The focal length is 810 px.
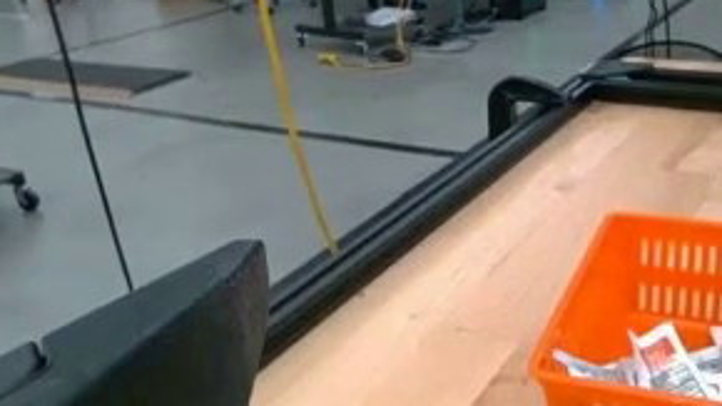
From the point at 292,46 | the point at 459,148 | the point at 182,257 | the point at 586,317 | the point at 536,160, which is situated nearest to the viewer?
the point at 586,317

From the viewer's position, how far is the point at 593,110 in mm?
736

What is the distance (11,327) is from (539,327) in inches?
65.91

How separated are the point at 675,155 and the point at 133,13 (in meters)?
4.555

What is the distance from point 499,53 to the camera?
341.3 centimetres

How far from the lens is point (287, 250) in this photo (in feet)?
6.585

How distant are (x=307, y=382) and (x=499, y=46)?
3246 mm

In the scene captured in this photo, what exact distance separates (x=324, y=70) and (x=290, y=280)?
303.6cm

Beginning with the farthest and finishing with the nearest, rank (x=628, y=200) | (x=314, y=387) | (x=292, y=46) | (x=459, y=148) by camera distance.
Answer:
(x=292, y=46) > (x=459, y=148) > (x=628, y=200) > (x=314, y=387)

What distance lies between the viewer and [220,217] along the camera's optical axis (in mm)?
2228

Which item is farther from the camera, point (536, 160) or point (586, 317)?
point (536, 160)

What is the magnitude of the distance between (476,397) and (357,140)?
2.245 meters

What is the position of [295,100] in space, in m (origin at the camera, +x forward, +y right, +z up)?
(3.077, -0.239, 0.388)

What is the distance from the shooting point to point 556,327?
33.6 cm

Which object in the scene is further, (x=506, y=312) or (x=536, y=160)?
(x=536, y=160)

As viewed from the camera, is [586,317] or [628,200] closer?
[586,317]

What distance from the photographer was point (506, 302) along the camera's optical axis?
46.0 centimetres

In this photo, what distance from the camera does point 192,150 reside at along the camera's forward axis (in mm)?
2744

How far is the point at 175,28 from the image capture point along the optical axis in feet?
14.287

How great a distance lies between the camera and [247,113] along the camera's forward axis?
2977mm

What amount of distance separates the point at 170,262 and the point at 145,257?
83 millimetres

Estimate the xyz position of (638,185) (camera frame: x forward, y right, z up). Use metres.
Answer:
(0.573, 0.204, 0.012)

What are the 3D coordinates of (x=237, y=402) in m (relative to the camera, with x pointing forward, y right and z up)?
(0.102, -0.014, -0.023)
